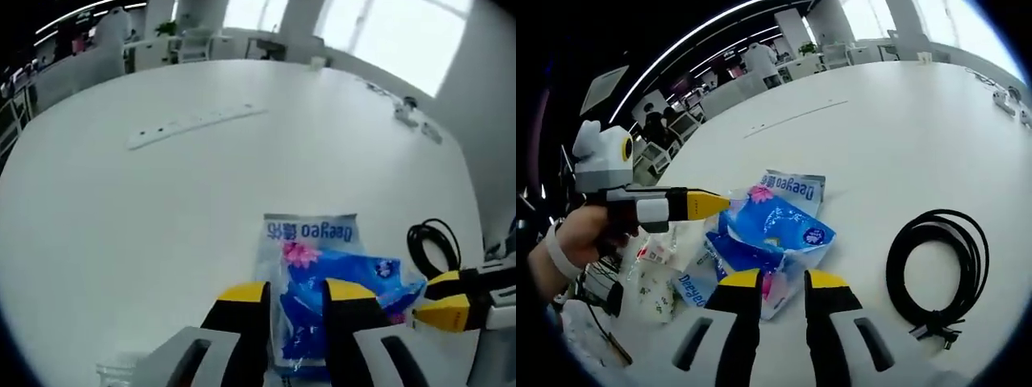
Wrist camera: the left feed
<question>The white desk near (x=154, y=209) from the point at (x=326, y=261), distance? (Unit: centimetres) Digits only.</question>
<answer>18.1</answer>
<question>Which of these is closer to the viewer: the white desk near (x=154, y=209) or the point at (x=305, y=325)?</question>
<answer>point at (x=305, y=325)</answer>
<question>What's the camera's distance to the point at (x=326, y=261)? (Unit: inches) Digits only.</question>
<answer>6.3</answer>
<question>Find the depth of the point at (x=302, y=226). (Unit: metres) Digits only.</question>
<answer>0.188</answer>
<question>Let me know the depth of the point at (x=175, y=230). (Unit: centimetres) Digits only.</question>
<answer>18.8</answer>
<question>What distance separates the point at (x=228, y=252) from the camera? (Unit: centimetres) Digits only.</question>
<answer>18.0</answer>
